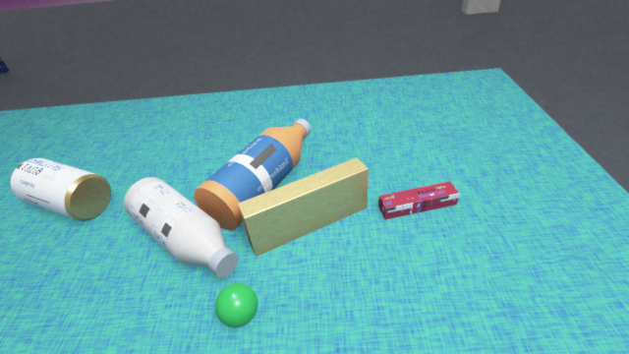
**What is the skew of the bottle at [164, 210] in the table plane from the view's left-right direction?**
41°.

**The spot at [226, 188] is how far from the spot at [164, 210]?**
75 mm.

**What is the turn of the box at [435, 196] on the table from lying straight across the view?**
12°.

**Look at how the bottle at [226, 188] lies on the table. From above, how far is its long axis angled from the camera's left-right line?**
59°.

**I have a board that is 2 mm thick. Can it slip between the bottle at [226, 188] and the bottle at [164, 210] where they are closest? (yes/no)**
Yes.

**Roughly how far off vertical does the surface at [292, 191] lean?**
90°.

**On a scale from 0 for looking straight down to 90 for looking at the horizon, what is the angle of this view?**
49°.

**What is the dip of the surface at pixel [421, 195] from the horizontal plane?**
1°.

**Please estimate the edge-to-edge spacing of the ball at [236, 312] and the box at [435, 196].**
186 mm.

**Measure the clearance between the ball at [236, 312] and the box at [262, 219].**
53 mm.

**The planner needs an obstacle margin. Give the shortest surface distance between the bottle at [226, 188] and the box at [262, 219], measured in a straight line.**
13 mm.

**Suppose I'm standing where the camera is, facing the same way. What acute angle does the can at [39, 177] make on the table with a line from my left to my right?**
24°.

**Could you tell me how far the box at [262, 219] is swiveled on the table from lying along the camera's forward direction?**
67°.

